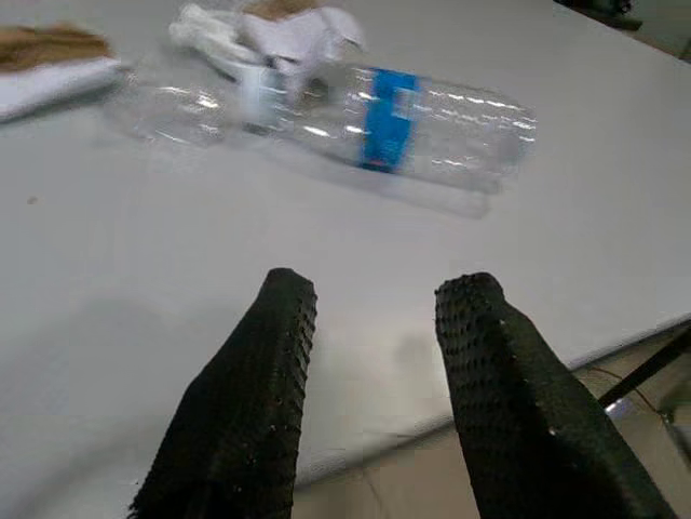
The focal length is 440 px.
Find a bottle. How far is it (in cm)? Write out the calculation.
Position in the image: (378, 119)
Edge pixels: (299, 102), (524, 150)
Apparent span = sqrt((524 - 299)^2 + (150 - 102)^2) = 230 px
Real span ≈ 12.3 cm
Distance = focal length * real span / apparent span = 440 * 12.3 / 230 = 23.5 cm
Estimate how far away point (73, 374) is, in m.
0.127
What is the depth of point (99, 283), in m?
0.151
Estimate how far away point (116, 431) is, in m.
0.118
